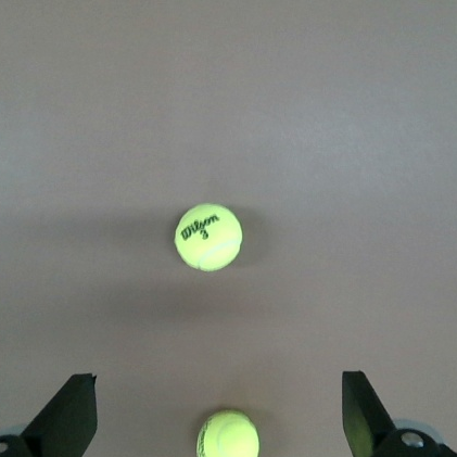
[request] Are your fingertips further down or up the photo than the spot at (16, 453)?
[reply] up
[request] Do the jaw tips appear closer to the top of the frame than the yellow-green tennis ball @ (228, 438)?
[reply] yes
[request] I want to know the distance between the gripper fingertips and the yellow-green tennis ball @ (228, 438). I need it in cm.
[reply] 31.4
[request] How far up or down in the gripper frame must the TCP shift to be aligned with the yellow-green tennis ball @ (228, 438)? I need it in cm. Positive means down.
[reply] 19.0
